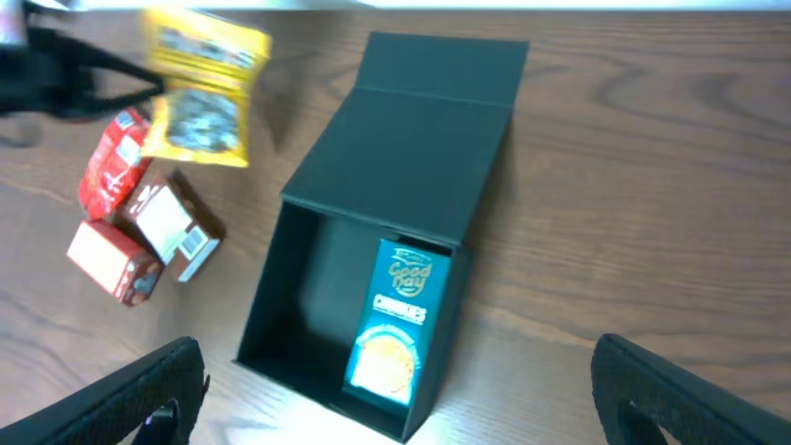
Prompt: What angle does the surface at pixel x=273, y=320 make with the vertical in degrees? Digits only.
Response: 2

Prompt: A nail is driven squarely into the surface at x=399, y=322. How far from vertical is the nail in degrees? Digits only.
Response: 1

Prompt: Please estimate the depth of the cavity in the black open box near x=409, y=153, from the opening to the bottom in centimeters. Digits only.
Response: 8

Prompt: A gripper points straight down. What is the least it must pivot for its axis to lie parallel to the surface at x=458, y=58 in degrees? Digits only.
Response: 88

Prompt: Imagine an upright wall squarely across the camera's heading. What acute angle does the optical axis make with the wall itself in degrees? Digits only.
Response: 22

